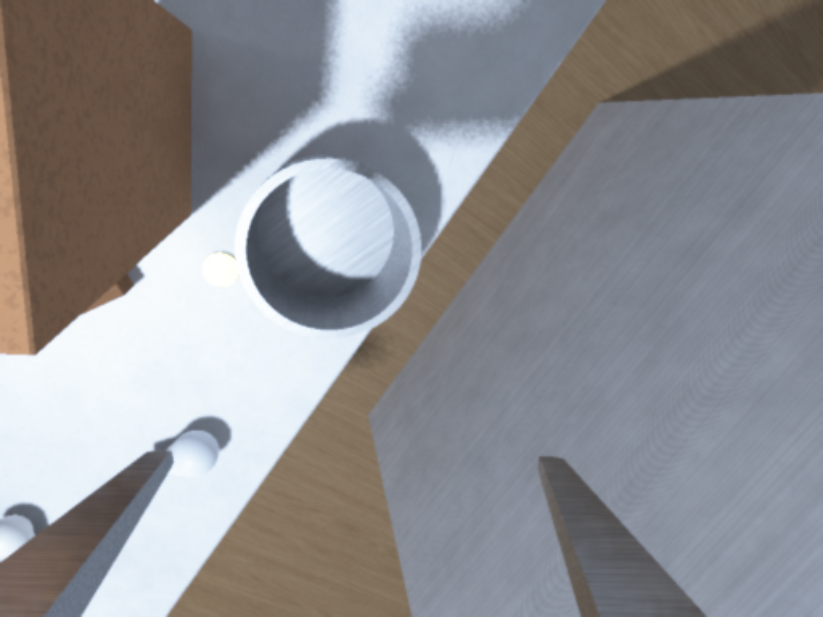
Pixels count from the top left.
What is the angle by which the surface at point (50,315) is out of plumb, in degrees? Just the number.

0

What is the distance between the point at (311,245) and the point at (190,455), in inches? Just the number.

5.6

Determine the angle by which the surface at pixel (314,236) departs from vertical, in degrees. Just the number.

90

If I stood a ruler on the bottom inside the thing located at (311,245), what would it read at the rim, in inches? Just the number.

1.9

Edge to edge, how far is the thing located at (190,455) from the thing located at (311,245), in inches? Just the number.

3.9

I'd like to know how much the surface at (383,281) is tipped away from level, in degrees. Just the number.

87

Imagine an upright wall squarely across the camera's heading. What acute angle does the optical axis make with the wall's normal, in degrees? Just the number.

67

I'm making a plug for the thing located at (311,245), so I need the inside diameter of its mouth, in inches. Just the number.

3.2

